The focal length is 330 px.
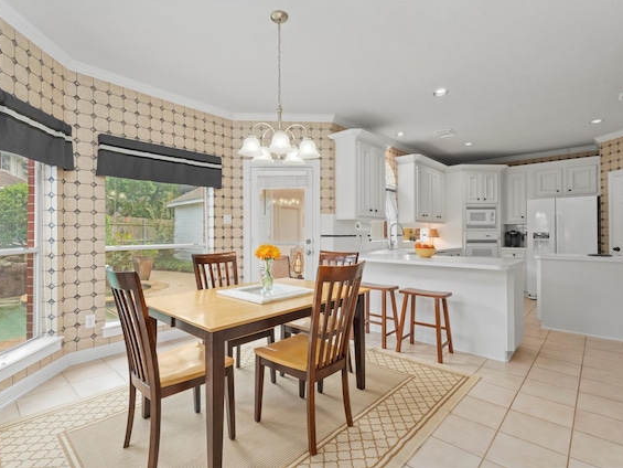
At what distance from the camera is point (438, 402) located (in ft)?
7.59

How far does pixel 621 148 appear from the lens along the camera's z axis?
5.06 meters

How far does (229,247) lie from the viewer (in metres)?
4.10

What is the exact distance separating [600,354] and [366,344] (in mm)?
2159

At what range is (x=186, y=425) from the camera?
2008 mm

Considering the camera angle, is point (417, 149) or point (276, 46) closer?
point (276, 46)

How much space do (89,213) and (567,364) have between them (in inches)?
175

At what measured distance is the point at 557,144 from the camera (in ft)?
19.1

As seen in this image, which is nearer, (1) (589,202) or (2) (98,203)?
(2) (98,203)

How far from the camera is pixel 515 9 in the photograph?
226 cm

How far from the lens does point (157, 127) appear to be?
3.46 metres

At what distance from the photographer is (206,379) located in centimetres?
155

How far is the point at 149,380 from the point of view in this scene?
154 cm

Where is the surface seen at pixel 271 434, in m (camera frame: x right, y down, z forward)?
(-0.23, 1.16, 1.93)

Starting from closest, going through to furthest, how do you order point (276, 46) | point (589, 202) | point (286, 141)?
point (286, 141)
point (276, 46)
point (589, 202)

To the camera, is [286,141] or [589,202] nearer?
[286,141]

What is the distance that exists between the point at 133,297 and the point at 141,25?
2042 mm

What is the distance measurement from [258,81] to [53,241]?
2327mm

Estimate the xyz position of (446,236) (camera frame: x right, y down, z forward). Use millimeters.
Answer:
(2611, 53, 6593)

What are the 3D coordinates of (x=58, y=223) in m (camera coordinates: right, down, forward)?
(-2.13, -0.09, 2.74)

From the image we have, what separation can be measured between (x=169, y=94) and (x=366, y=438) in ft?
11.8

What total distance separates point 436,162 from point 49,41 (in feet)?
18.3

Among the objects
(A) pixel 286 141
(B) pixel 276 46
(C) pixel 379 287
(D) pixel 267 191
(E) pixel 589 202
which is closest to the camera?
(A) pixel 286 141
